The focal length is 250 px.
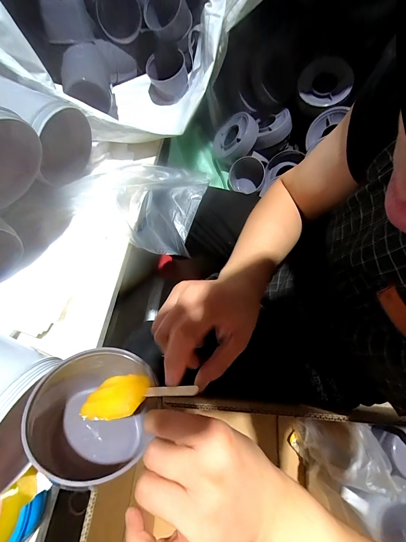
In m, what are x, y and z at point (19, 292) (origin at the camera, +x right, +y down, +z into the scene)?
(-0.347, 0.041, 0.472)

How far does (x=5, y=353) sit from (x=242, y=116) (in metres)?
0.818

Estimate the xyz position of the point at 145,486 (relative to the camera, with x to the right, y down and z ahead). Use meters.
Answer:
(-0.041, 0.156, 0.181)

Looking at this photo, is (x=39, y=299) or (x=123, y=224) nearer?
(x=39, y=299)

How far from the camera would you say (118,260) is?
0.554 meters

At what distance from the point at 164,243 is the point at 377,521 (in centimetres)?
78.7

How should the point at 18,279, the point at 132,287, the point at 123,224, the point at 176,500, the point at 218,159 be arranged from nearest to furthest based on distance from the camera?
1. the point at 176,500
2. the point at 18,279
3. the point at 123,224
4. the point at 218,159
5. the point at 132,287

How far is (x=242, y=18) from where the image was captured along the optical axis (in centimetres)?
59.5

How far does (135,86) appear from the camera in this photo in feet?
2.514

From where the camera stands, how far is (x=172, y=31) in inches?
24.72

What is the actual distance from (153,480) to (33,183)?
51.1 cm

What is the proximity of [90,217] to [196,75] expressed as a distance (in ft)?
1.696

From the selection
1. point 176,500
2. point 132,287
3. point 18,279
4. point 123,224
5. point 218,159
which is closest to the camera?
point 176,500

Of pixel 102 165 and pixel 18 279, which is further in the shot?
pixel 102 165

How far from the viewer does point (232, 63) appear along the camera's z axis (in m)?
0.682

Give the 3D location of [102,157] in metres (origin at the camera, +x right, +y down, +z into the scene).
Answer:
(-0.244, -0.275, 0.610)

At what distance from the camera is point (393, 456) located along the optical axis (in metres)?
0.545

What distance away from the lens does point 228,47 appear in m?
0.631

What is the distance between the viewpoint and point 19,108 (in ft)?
1.716

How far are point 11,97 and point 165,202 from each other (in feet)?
1.172

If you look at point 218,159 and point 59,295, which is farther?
point 218,159

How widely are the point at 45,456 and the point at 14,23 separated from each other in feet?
2.292

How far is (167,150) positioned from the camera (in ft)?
2.248
